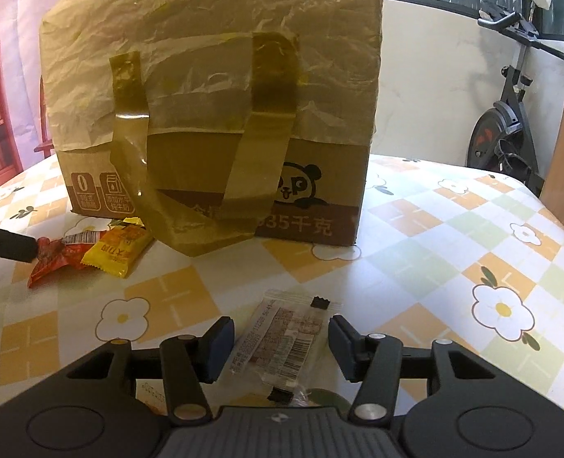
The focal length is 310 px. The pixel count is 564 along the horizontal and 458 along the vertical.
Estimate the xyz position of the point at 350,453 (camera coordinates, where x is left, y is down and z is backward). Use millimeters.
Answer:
(-12, 38, -42)

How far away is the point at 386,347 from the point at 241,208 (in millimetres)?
120

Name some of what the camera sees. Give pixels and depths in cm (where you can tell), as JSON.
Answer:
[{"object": "exercise bike", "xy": [504, 132], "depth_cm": 93.5}, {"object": "yellow packet", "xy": [116, 253], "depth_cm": 21.3}, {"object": "taped box", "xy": [208, 173], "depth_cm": 21.9}, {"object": "clear snack packet", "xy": [286, 337]}, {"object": "red packet", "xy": [56, 255], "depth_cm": 20.5}]

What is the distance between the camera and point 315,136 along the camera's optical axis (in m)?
0.190

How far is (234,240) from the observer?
199 mm

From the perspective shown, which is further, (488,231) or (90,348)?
(488,231)

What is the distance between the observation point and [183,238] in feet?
0.619

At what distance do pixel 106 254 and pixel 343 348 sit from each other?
0.194m

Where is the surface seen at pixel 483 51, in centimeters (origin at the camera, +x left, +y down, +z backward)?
(-103.3, -93.9, -113.1)

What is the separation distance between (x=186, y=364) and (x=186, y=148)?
17.1cm

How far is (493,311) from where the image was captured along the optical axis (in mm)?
173

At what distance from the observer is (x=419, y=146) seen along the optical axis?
1514 millimetres

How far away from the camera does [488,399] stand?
4.9cm

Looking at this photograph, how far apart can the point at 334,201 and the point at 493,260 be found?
0.153 meters

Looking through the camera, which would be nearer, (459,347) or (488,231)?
(459,347)

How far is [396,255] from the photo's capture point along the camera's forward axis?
8.97 inches

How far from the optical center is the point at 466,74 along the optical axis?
1.231m

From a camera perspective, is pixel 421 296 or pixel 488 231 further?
pixel 488 231
